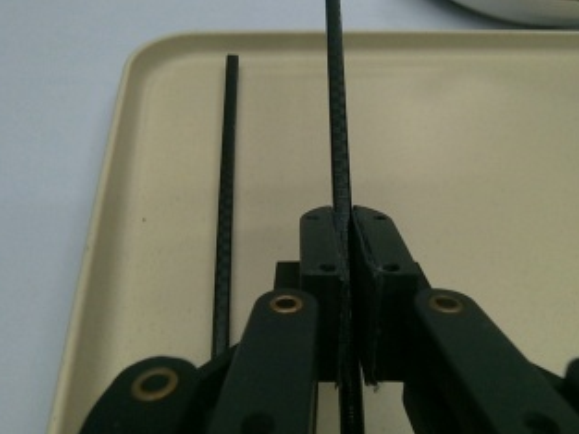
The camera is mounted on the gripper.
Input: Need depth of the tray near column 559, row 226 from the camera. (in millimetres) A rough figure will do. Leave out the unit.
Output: 156
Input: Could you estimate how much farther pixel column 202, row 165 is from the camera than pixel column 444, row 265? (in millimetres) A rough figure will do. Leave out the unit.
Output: 24
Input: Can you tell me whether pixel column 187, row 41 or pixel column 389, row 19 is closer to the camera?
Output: pixel column 187, row 41
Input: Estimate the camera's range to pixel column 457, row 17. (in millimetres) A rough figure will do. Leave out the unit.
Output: 277
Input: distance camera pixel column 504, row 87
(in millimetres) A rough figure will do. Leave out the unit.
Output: 216
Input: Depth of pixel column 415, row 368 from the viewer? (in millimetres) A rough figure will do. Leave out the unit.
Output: 70
